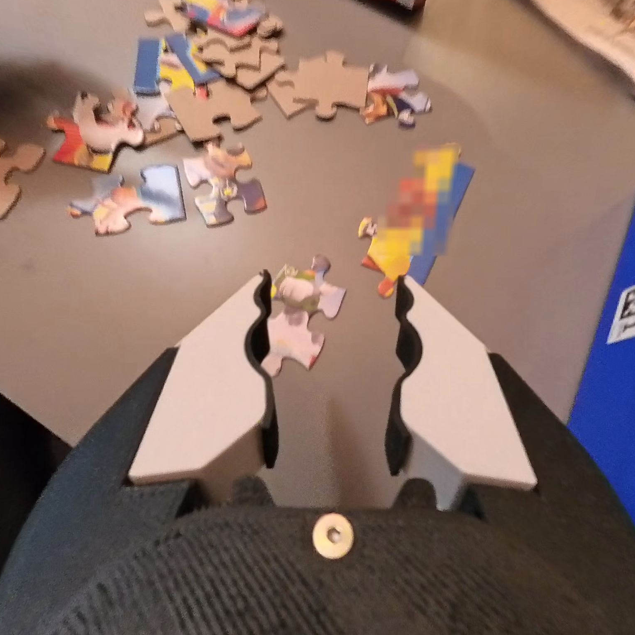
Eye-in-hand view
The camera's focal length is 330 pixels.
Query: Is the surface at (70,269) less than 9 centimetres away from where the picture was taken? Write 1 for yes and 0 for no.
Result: 0
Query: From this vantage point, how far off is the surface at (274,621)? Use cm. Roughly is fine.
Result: Roughly 4 centimetres.
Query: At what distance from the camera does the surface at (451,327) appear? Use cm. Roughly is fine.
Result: Estimated at 10 centimetres.
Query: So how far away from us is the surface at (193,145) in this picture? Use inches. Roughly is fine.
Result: The depth is 10 inches.
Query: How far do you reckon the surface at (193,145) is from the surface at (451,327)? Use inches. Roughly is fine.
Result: 9 inches
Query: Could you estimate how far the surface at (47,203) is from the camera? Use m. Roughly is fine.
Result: 0.23 metres or so.
